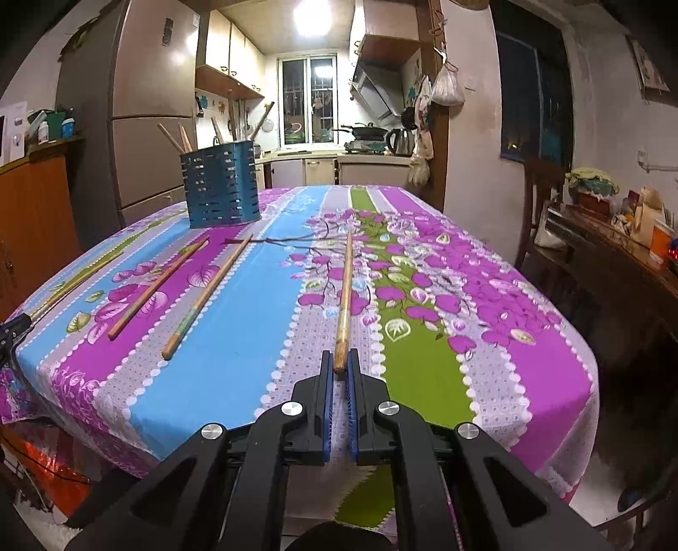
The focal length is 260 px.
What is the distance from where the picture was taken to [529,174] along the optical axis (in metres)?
1.187

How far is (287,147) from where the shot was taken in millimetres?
3148

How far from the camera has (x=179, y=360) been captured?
0.460 ft

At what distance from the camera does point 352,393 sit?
0.095 metres

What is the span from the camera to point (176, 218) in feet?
1.626

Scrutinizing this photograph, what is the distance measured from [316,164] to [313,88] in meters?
1.277

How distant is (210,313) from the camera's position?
0.185 metres

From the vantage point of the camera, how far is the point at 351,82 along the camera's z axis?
2183mm

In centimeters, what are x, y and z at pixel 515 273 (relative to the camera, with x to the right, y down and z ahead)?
(18.8, -1.7, 22.9)

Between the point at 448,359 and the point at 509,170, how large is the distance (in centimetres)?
163.6

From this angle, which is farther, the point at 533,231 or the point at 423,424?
the point at 533,231

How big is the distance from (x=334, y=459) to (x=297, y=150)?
11.697ft

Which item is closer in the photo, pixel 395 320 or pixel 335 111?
pixel 395 320

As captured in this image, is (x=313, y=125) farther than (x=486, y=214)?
Yes

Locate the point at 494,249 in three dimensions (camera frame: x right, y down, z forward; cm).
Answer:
(101.9, -25.4, 147.0)

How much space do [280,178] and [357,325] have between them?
3.065 metres

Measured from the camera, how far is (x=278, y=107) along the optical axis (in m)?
2.805

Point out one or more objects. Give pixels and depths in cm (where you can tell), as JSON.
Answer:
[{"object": "cluttered sideboard", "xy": [614, 246]}, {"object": "blue slotted utensil holder", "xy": [220, 190], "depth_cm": 37.8}, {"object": "chair", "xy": [546, 199]}]
